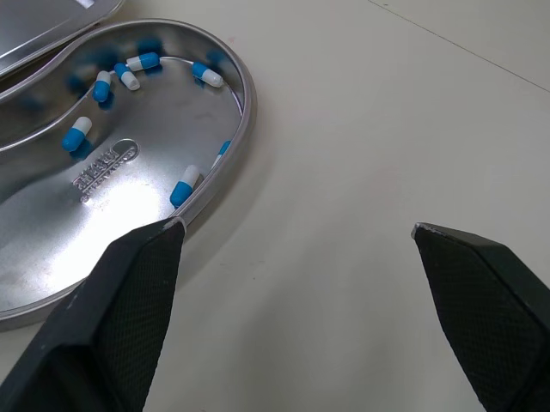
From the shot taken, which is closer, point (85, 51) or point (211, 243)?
point (211, 243)

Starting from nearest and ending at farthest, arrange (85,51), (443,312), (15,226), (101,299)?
(101,299)
(443,312)
(15,226)
(85,51)

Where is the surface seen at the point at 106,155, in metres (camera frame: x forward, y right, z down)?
(0.172, -0.086, -0.026)

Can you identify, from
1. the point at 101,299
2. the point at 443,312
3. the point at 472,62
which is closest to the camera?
the point at 101,299

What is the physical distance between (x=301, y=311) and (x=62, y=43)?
180 mm

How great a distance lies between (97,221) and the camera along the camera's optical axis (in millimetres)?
156

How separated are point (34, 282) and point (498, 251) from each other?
166mm

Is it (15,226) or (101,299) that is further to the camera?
(15,226)

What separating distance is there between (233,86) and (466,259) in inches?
6.00

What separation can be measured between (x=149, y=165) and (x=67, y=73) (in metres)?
0.065

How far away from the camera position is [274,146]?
176 millimetres

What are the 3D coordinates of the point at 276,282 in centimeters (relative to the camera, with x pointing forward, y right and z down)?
(14.5, 0.1, 3.3)

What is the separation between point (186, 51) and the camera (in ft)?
0.629

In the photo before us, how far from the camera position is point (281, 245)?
15.4 centimetres

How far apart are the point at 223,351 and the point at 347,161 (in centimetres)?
10.9

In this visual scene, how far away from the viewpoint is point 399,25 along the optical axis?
0.763ft

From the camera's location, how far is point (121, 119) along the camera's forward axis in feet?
0.593

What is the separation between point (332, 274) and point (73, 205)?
125 mm

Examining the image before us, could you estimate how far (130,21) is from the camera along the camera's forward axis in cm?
18.2

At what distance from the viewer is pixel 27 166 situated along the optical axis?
0.538 feet

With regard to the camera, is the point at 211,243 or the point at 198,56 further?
the point at 198,56

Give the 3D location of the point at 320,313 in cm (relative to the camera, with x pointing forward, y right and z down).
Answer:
(13.6, 1.9, 4.4)

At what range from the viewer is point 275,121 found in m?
0.184
